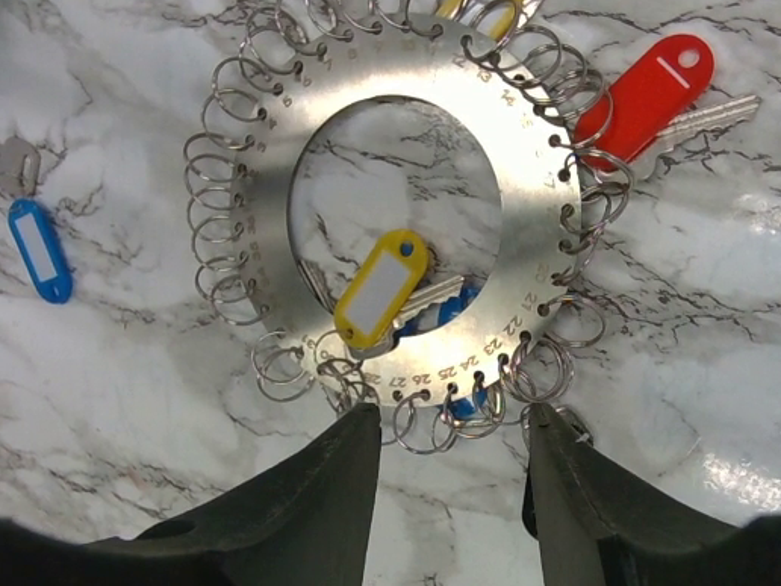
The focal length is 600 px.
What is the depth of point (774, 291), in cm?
18.9
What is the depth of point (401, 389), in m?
0.226
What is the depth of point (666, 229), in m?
0.195
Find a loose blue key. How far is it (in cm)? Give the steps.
Location: (40, 252)
Opposite edges: (18, 198), (63, 302)
Apparent span = sqrt((63 - 18)^2 + (302 - 198)^2) = 113 px
True span: about 5.0 cm
Depth = focal length * true span / apparent span = 600 * 5.0 / 113 = 26.5 cm
